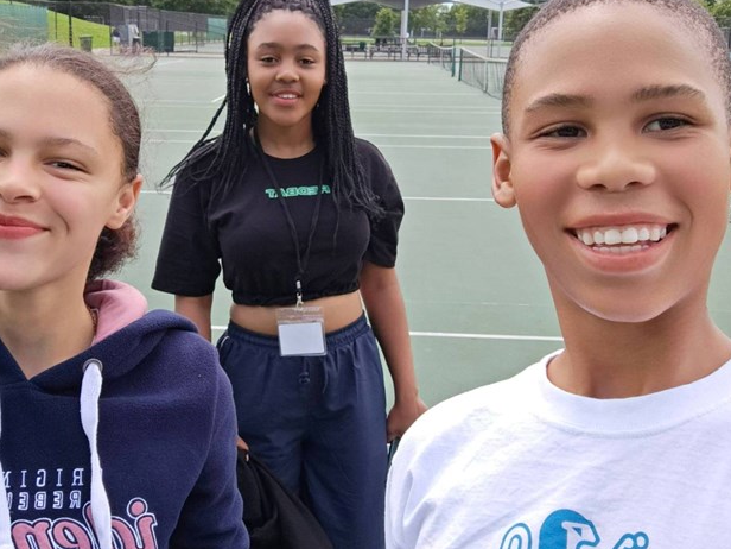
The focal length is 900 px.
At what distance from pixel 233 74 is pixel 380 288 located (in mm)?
873

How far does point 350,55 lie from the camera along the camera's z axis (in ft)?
159

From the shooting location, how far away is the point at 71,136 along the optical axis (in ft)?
5.09

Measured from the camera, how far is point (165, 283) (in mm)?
2847

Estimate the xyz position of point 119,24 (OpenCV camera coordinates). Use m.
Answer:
(-13.48, -13.68, 48.17)

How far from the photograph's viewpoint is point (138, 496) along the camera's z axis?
150 centimetres

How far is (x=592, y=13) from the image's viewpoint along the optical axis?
1.20 m

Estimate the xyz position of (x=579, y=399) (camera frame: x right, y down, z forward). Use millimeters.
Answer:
(293, 172, 1259)

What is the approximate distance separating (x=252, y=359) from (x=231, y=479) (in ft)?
3.41

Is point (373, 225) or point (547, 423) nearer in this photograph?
point (547, 423)

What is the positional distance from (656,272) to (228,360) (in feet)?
5.93

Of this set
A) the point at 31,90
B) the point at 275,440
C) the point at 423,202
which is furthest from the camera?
the point at 423,202

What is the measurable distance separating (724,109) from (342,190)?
171 centimetres

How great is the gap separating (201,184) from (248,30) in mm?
563

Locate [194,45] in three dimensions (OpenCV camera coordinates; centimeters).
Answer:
(-1106, -1473, 5702)

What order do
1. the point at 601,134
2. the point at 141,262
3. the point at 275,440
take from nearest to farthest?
the point at 601,134
the point at 275,440
the point at 141,262

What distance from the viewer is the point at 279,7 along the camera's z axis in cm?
288

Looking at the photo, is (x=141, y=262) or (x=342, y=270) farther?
(x=141, y=262)

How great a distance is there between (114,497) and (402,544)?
0.49m

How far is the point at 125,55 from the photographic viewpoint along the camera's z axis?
2.14 metres

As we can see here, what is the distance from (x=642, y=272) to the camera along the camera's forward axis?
1.15 m

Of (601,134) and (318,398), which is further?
(318,398)

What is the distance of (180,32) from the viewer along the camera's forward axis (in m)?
57.7
